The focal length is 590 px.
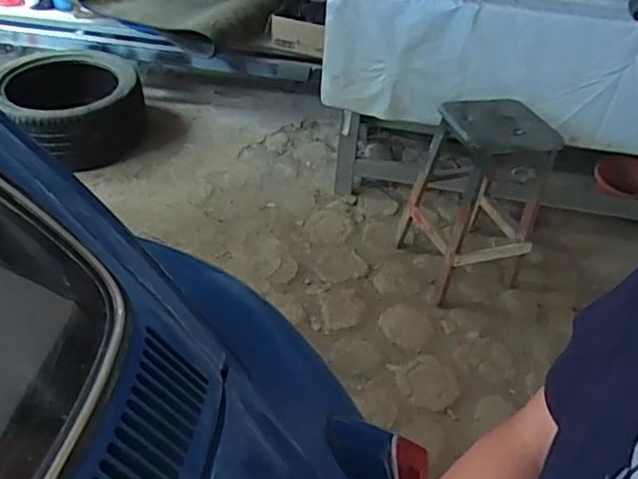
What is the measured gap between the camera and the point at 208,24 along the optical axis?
236.8 cm

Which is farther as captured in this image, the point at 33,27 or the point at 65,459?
the point at 33,27

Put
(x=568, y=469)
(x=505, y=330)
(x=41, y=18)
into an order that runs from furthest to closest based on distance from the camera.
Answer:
(x=41, y=18) > (x=505, y=330) > (x=568, y=469)

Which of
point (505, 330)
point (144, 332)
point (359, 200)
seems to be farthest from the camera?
point (359, 200)

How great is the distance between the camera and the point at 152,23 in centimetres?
239.9

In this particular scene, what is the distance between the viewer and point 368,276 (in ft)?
6.420

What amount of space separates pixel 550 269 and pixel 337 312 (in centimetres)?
74.1

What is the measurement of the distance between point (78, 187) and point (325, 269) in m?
1.291

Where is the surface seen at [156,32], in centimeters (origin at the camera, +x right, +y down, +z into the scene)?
(-67.5, -85.9, 241.5)

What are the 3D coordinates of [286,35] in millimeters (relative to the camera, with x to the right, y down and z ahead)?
(-130, -811, 2330)

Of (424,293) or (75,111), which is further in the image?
(75,111)

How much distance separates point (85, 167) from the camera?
231.0cm

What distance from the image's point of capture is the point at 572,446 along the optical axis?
13.42 inches

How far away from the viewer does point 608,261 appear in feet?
6.624

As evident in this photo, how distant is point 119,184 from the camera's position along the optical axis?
7.470 ft

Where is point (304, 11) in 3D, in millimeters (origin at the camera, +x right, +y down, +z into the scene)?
(-54, -876, 2254)

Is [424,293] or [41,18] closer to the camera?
[424,293]

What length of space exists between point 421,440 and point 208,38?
172.1cm

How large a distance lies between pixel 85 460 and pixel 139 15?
234.2cm

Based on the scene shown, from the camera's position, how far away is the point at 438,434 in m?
1.574

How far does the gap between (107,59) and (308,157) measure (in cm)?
93.0

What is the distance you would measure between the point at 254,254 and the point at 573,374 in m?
1.729

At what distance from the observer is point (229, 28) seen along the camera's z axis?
2377mm
